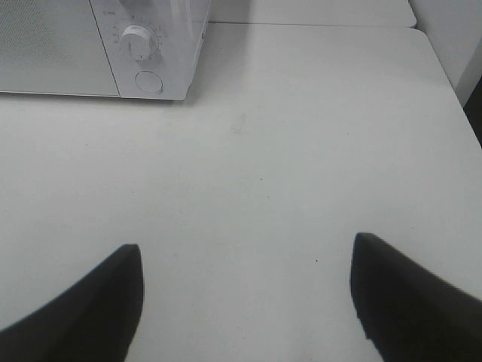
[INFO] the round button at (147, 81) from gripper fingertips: 41.9 centimetres
